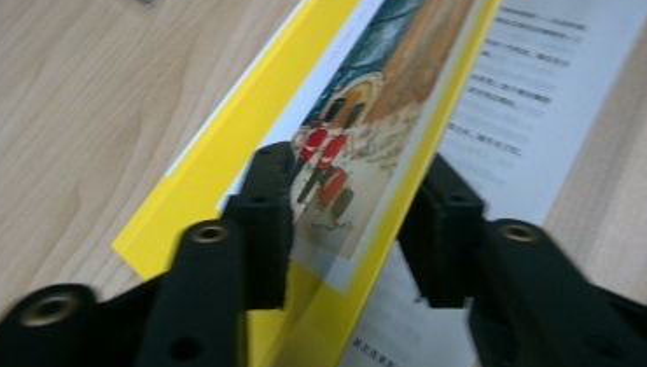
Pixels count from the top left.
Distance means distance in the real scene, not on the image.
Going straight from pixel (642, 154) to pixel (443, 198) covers 12.0 cm.
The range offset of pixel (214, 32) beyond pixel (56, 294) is 15.9 cm.
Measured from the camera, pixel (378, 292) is 14.8 cm away.
